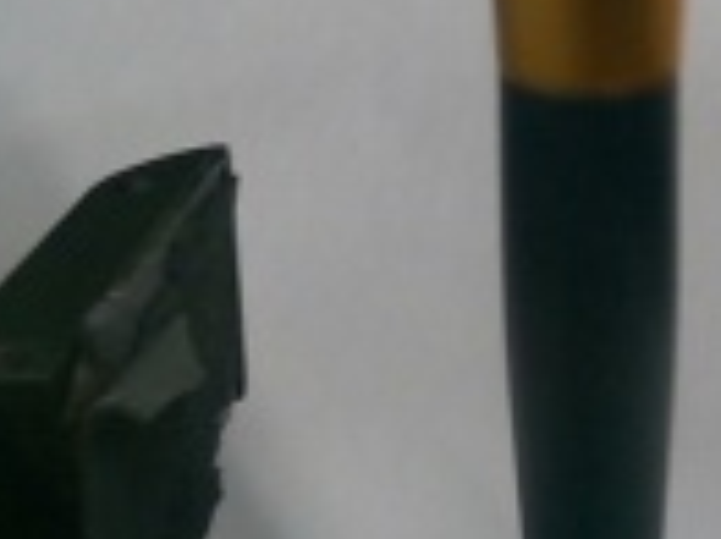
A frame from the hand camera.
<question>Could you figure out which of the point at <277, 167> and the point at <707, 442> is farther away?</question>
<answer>The point at <277, 167>.</answer>
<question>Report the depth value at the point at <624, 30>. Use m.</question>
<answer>0.071 m.</answer>
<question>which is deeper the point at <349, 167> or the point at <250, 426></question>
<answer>The point at <349, 167>.</answer>
